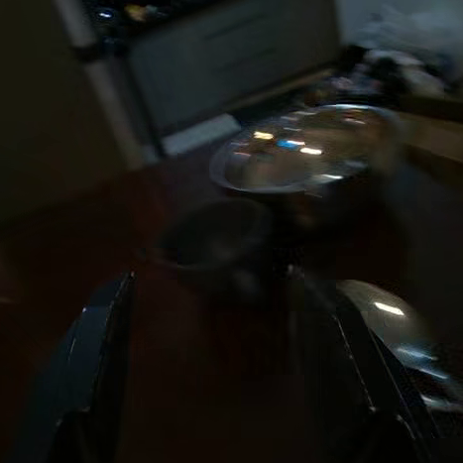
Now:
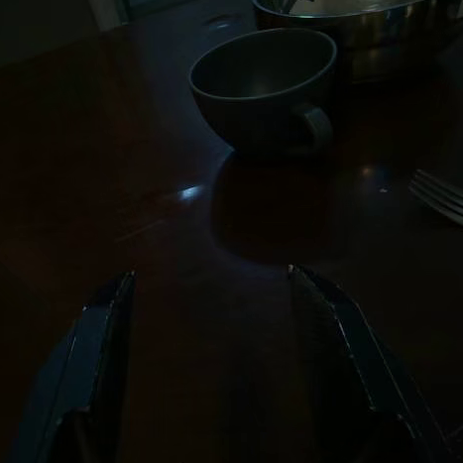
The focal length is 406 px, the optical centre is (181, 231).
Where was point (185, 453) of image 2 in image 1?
out of view
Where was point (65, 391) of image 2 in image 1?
on the gripper
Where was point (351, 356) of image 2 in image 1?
on the gripper
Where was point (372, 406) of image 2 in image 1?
on the gripper
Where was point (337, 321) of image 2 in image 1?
on the gripper
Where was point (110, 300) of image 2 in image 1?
on the gripper
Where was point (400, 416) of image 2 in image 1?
on the gripper
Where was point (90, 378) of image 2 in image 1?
on the gripper
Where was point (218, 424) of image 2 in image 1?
out of view
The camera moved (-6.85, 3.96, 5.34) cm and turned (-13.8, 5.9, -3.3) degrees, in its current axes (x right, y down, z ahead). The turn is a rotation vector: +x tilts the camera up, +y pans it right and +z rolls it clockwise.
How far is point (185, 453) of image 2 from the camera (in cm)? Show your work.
Match in image 1: out of view, so can't triangulate
Depth by eye ≈ 16.5 cm
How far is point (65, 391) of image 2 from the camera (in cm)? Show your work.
Match in image 1: it moves with the camera, so can't triangulate
Depth by eye ≈ 6.8 cm
